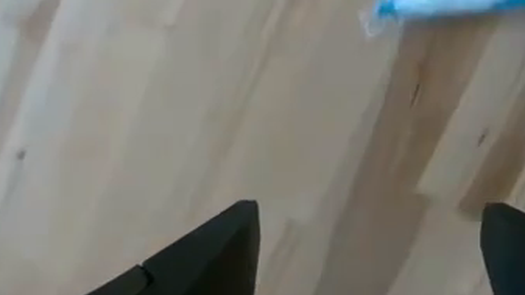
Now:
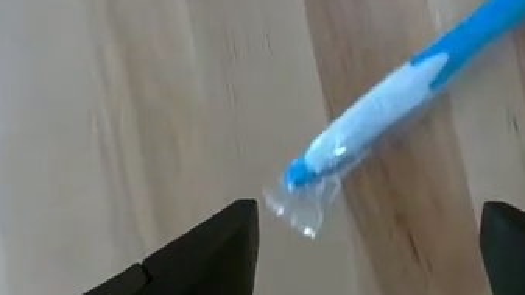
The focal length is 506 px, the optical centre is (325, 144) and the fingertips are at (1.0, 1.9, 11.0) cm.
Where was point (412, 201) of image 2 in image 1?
[435, 63]
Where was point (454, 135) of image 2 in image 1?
[486, 44]
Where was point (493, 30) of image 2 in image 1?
out of view
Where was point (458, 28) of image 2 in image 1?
out of view
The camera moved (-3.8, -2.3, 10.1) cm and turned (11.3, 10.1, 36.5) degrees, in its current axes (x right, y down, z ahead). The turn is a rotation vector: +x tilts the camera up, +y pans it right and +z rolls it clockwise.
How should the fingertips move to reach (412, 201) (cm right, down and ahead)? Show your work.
In image 1: (435, 63)
Lens distortion: small
Corrected for the turn = (435, 63) rotated by (-11.3, -10.1, -36.5) degrees = (312, 137)
Parallax in x = 312 - 412 = -100 px
Pixels from centre = 312 - 325 = -13 px
Depth = (focal length * move right - pixels from centre * move ahead) / parallax = (506 * (-3.8) - (-13) * 10.1) / (-100) = (-1922.8 - (-131.3)) / (-100) = -1791.5 / (-100) = 17.9 cm
Right of the camera = (x - centre x) * depth / focal length = (412 - 325) * 17.9 / 506 = 3.1 cm
Down from the camera = (y - centre y) * depth / focal length = (201 - 144) * 17.9 / 506 = 2.0 cm
Offset = (right, down, depth) - fingertips = (3.1, 2.0, 17.9) - (1.0, 1.9, 11.0) = (2.1, 0.1, 6.9) cm
Between the fingers? no
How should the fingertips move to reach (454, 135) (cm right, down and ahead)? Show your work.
In image 1: (486, 44)
Lens distortion: small
Corrected for the turn = (486, 44) rotated by (-11.3, -10.1, -36.5) degrees = (339, 96)
Parallax in x = 339 - 454 = -115 px
Pixels from centre = 339 - 325 = 14 px
Depth = (focal length * move right - pixels from centre * move ahead) / parallax = (506 * (-3.8) - 14 * 10.1) / (-115) = (-1922.8 - 141.4) / (-115) = -2064.2 / (-115) = 17.9 cm
Right of the camera = (x - centre x) * depth / focal length = (454 - 325) * 17.9 / 506 = 4.6 cm
Down from the camera = (y - centre y) * depth / focal length = (135 - 144) * 17.9 / 506 = -0.3 cm
Offset = (right, down, depth) - fingertips = (4.6, -0.3, 17.9) - (1.0, 1.9, 11.0) = (3.6, -2.2, 6.9) cm
Between the fingers? no
